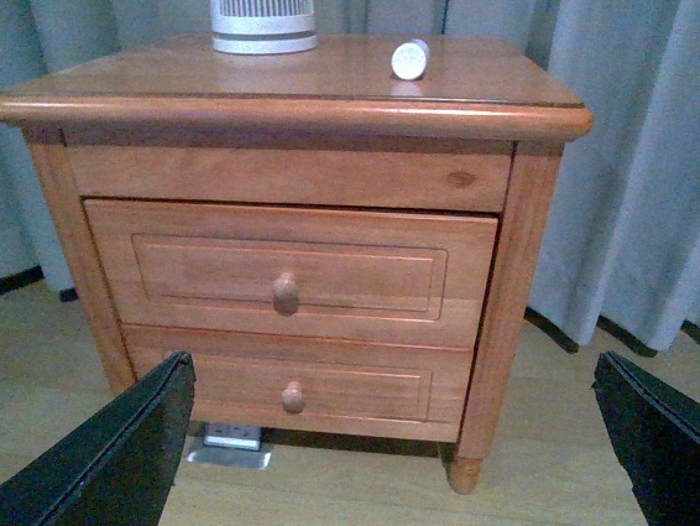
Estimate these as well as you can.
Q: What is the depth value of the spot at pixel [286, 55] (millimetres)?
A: Approximately 556 millimetres.
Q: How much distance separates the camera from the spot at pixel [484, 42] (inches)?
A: 25.1 inches.
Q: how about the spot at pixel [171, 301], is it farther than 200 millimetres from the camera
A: Yes
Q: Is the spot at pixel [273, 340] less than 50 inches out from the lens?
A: Yes
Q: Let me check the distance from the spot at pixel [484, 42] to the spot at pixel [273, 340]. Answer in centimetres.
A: Estimated: 46.4 centimetres.
